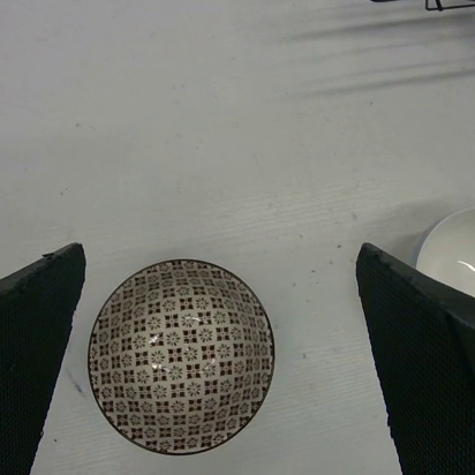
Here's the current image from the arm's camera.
Q: How far does the patterned bowl lie from the point of view of this shot, in centimeters?
A: 32.9 cm or so.
Q: To pick up the patterned bowl, how wide is it across, in centimeters?
A: That'd be about 11.4 cm.
